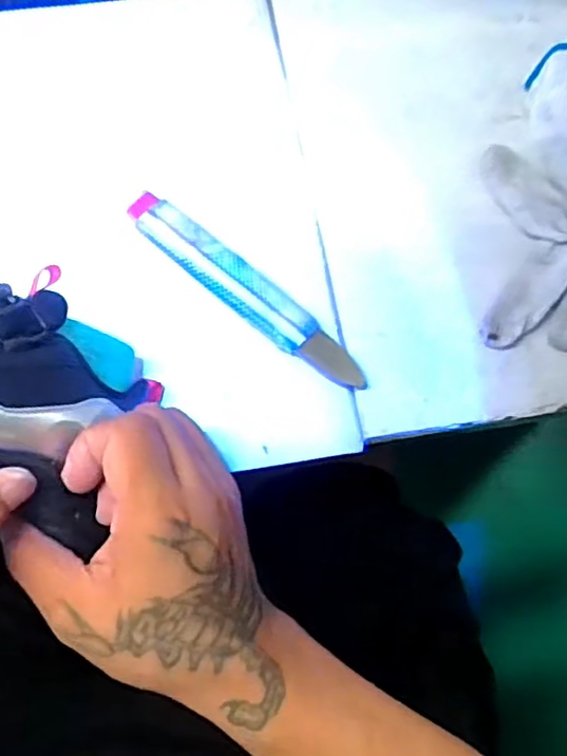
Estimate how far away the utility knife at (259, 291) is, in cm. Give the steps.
Edges: (136, 201), (365, 388)
Actual size across the line of sight ~ 16.9 cm
Size in pixels = sqrt((365 - 136)**2 + (388 - 201)**2) = 296 px
Focal length ~ 690 px
Distance = focal length * actual size / size in pixels = 690 * 16.9 / 296 = 39.4 cm
